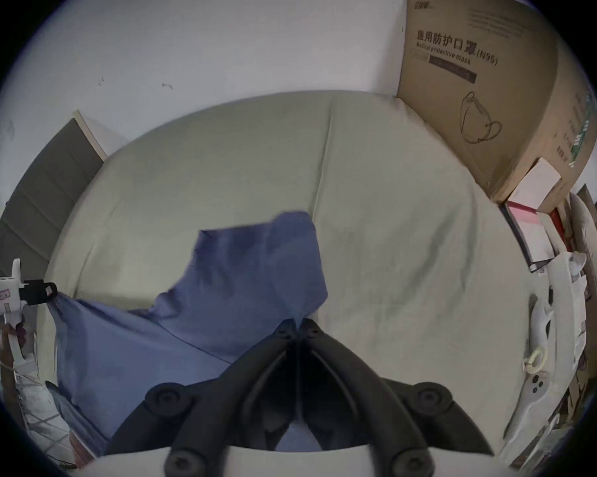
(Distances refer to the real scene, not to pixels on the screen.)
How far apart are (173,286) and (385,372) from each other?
26.6 centimetres

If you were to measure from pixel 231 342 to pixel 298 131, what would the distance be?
1.327ft

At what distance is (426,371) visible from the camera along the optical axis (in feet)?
0.451

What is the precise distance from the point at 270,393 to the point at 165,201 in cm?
36.2

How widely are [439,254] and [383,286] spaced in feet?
0.326

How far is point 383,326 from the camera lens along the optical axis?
0.559 ft

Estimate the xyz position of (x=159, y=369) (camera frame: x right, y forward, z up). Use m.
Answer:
(-0.166, 0.146, -0.155)

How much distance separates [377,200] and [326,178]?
0.084 meters

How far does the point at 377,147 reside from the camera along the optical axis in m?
0.328

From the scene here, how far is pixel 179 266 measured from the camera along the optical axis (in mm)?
222

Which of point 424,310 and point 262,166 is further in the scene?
point 262,166

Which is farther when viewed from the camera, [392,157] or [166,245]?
[392,157]

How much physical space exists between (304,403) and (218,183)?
0.322 m

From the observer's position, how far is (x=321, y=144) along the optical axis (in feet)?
1.107

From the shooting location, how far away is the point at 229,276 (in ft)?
0.613

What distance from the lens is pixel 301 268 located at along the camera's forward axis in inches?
6.87

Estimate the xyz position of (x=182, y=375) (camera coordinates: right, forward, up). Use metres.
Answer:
(-0.124, 0.140, -0.146)

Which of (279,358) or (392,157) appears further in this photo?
(392,157)

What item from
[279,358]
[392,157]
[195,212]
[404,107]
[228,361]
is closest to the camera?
[279,358]

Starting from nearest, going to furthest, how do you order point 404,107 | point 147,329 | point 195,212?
point 147,329 → point 195,212 → point 404,107

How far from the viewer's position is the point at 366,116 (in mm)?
411

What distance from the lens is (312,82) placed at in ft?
1.805

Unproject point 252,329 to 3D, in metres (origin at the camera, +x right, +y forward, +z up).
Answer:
(-0.042, 0.156, -0.084)
